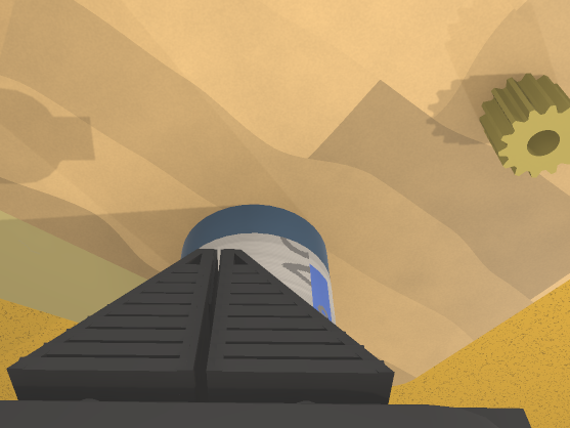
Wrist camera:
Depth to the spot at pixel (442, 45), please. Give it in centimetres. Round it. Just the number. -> 17
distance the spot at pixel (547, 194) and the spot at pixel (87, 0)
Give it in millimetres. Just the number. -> 161
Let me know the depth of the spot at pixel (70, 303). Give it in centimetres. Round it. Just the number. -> 24
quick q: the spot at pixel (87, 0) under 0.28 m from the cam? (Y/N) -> Y.
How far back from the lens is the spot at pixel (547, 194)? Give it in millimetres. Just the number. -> 205
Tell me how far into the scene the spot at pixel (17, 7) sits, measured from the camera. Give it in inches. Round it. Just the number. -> 6
